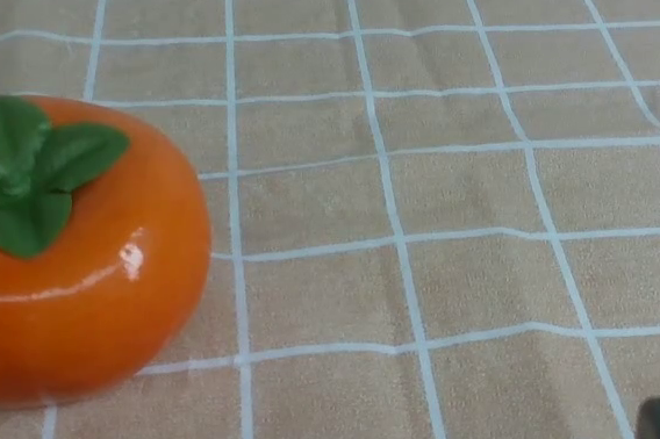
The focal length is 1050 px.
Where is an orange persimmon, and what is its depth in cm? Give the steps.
Pixel: (16, 221)
Edge pixels: (16, 98), (16, 405)
Size in pixels = 405 - 98 = 307 px
True size ~ 7.4 cm
Depth = focal length * true size / size in pixels = 1050 * 7.4 / 307 = 25.3 cm
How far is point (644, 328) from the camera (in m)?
0.29
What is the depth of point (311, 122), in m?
0.35
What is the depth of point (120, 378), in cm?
24.6
